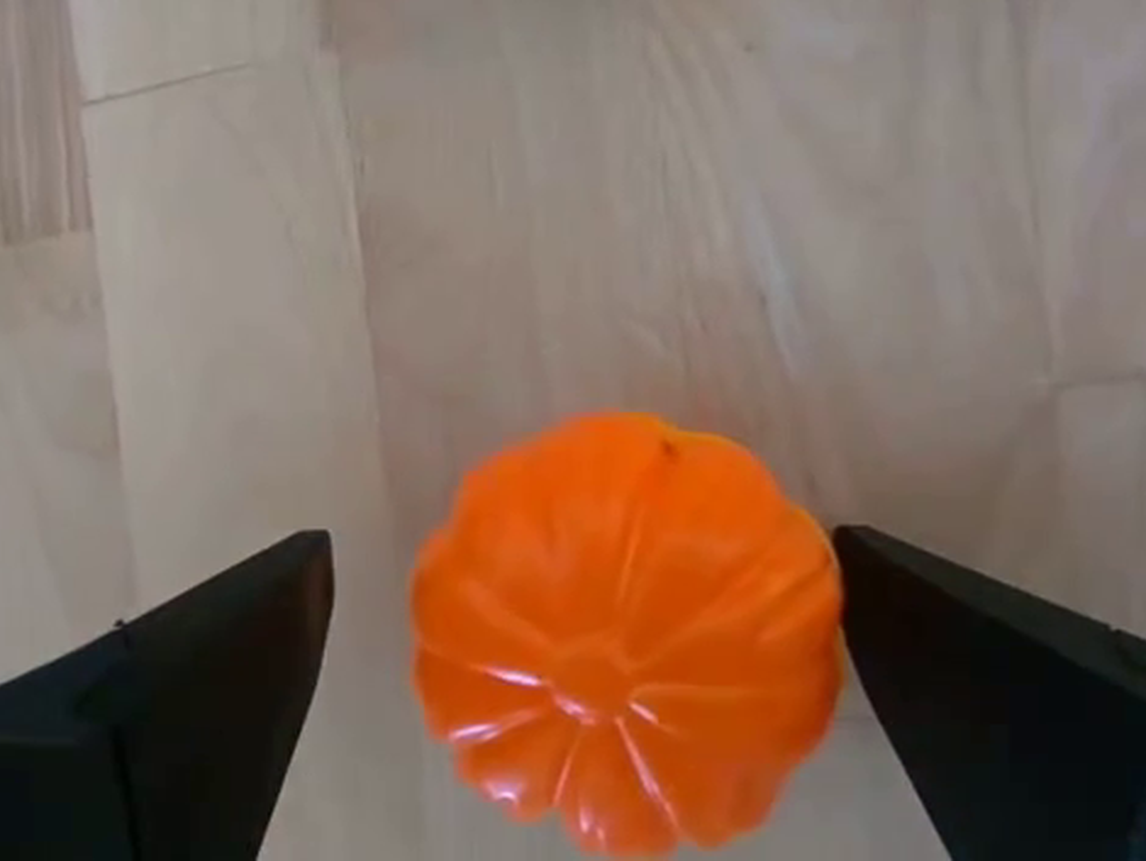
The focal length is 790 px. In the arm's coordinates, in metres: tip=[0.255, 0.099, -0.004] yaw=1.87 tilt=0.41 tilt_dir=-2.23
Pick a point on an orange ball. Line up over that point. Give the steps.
Orange ball: pixel (625, 623)
Where the gripper would land: (582, 560)
Gap right in the picture: about 0.009 m
Gap up in the picture: about -0.002 m
Picture right, in the arm's axes = (cos(yaw), sin(yaw)) = (cos(1.87), sin(1.87)) = (-0.295, 0.956)
Picture up, in the arm's axes = (-sin(yaw), cos(yaw)) = (-0.956, -0.295)
Move = gap right * picture right + gap up * picture up = 0.009 * (-0.295, 0.956) + (-0.002) * (-0.956, -0.295) = (-0.001, 0.009) m
Target = tip + move = (0.255, 0.099) + (-0.001, 0.009) = (0.254, 0.108) m
Length of the move = sqrt((-0.001)^2 + 0.009^2) = 0.009 m
Lined up before moving (within 0.02 m)? 0.009 < 0.02, so yes
